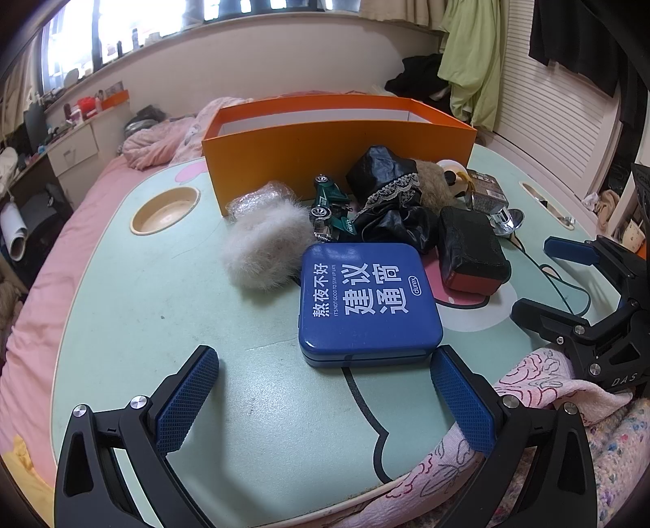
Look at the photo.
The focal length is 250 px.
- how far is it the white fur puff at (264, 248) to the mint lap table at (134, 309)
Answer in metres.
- about 0.104 m
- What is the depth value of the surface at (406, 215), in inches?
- about 5.9 in
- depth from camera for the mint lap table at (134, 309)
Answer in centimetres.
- about 13.2 cm
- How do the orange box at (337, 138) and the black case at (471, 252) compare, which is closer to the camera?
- the black case
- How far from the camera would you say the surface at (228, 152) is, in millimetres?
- about 149 mm
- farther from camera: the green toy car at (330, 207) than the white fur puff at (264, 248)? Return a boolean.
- true
